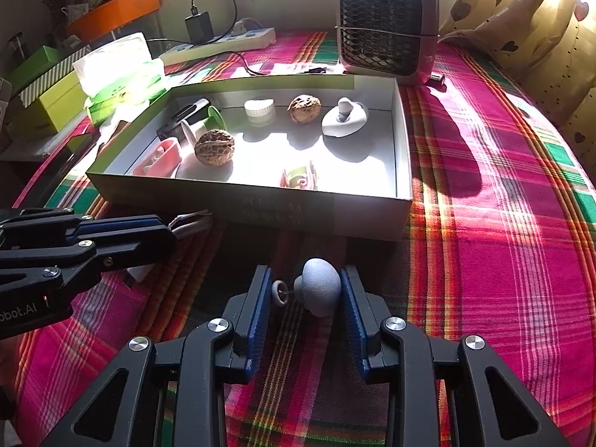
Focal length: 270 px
Q1. Looking at the picture, what's the actual width of the grey mushroom-shaped knob near column 321, row 292? Measure in centimetres. Number only.
A1. 1.9

Q2. Looking at this photo, what's the depth of the grey mushroom-shaped knob near column 321, row 292? Measure in centimetres. Number only.
A2. 10.3

Q3. The tissue pack near column 118, row 75 or the plaid cloth near column 501, row 197: which one is nearer the camera?
A3. plaid cloth

Q4. Range to the box near column 262, row 206? Measure in centimetres. Number only.
A4. 14.5

